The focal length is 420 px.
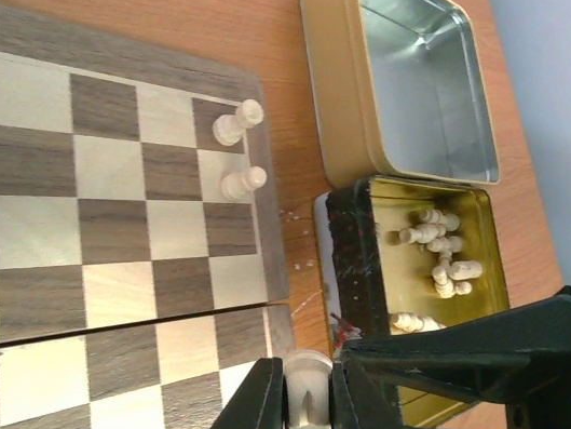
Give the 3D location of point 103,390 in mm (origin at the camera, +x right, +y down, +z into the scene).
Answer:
(-77, 75, 178)

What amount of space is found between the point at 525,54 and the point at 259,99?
1.905ft

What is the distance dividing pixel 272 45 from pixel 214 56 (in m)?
0.056

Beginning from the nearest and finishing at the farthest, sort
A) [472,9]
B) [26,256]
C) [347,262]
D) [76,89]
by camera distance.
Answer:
[26,256] → [76,89] → [347,262] → [472,9]

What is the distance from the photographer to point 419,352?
134mm

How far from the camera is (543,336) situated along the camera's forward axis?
4.89 inches

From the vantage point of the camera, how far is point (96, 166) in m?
0.198

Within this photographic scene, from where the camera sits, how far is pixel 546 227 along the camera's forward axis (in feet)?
1.932

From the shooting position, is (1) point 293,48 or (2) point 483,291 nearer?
(1) point 293,48

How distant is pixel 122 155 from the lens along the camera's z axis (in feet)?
0.679

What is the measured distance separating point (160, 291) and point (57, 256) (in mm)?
47

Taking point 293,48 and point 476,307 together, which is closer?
point 293,48

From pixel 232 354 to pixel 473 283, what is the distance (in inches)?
10.36

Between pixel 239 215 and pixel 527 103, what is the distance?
0.615m

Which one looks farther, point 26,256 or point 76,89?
point 76,89

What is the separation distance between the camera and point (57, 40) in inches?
7.90

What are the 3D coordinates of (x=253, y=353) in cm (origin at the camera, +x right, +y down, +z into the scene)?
(-1.7, 7.5, 22.7)

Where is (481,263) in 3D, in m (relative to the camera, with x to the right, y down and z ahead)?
(0.182, 0.045, 0.380)

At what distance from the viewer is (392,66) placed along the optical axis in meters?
0.419

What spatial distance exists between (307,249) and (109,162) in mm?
147

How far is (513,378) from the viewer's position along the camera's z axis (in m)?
0.141

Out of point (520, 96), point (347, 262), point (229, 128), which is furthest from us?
point (520, 96)

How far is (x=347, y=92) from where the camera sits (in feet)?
1.012
